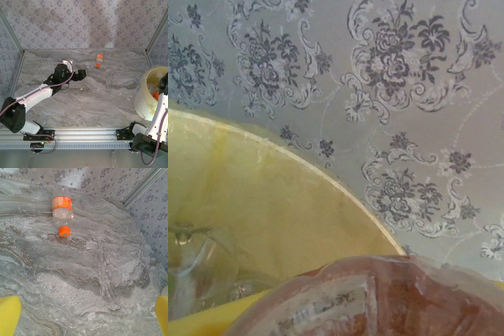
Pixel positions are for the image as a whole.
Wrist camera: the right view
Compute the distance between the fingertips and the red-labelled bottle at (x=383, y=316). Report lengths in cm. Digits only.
2.7

